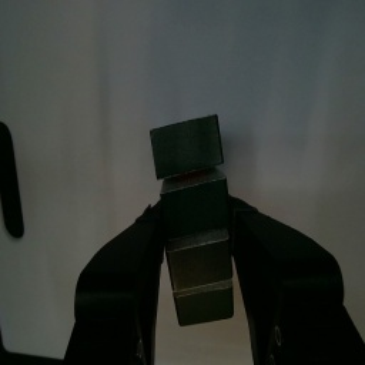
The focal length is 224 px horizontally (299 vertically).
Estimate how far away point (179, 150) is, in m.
0.12
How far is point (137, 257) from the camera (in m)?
0.08
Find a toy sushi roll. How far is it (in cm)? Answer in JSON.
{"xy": [187, 148], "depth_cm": 11.6}
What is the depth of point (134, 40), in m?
0.18
